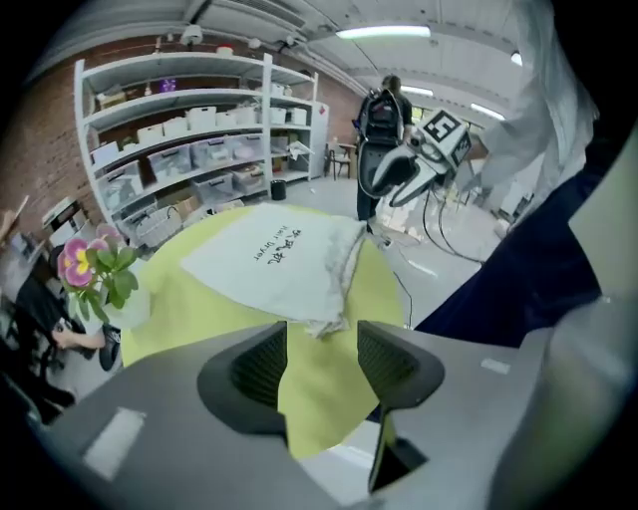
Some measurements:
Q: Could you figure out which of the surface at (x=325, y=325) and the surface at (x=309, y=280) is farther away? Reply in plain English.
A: The more distant is the surface at (x=309, y=280).
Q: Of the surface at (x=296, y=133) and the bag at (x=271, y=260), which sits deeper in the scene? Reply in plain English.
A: the surface at (x=296, y=133)
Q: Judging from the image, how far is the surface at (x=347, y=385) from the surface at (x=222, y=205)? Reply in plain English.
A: roughly 1.964 m
